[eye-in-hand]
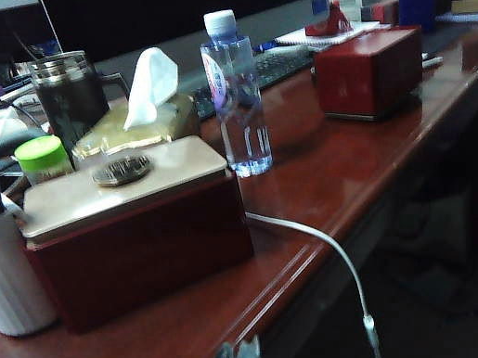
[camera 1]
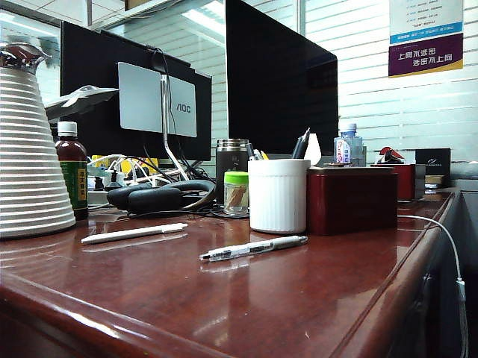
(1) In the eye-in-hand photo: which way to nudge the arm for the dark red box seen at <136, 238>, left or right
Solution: left
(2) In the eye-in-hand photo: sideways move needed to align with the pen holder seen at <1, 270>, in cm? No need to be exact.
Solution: left: 19 cm
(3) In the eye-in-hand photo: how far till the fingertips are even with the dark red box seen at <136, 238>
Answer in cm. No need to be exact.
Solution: 19 cm
